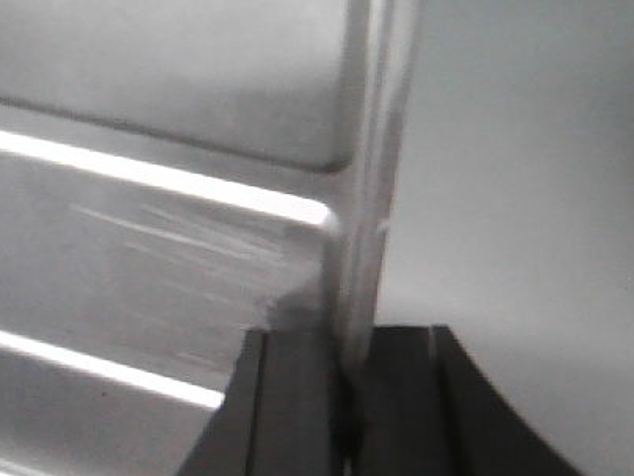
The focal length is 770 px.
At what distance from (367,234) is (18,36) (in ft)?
0.227

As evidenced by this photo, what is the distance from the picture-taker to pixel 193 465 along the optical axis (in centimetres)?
8.7

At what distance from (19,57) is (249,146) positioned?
0.043 m

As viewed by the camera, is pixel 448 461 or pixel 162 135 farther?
pixel 162 135

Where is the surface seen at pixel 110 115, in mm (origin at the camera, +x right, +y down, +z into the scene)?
(-36, -22, 135)

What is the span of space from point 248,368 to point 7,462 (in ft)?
0.310

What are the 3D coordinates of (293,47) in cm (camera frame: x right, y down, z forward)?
(-0.3, -2.8, 11.1)

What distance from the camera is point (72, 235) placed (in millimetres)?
146

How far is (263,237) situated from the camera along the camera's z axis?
0.135 meters

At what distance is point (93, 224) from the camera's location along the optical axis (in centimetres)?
14.3

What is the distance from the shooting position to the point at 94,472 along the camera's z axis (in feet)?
0.555

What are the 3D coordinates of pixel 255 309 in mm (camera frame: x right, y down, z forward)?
(-11, 13, 142)

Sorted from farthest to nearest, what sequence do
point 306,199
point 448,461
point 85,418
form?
point 85,418 → point 306,199 → point 448,461

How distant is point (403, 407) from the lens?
3.80 inches

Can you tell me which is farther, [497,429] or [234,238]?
[234,238]

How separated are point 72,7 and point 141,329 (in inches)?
2.44

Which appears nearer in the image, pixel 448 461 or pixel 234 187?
pixel 448 461

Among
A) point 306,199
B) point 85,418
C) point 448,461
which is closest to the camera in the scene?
point 448,461

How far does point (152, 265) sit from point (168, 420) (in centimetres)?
3.4

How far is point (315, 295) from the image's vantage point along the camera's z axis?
129 mm

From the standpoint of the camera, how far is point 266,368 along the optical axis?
0.105 metres

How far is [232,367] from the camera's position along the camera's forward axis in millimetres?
147

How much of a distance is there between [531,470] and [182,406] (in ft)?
0.298
